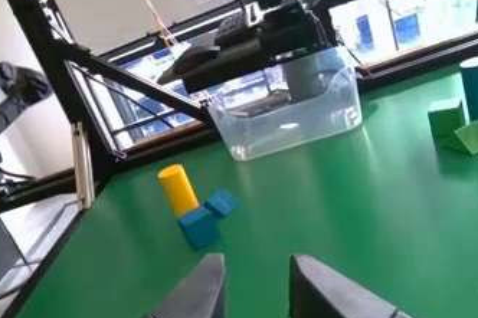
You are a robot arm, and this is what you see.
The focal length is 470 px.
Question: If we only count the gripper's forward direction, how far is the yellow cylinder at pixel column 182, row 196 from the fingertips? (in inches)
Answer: 16.0 in

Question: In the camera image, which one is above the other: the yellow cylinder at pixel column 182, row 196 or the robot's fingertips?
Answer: the yellow cylinder at pixel column 182, row 196

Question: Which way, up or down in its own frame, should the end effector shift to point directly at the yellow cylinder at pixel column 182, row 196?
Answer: down

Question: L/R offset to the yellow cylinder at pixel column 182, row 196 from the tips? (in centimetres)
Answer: left: 5.4 cm

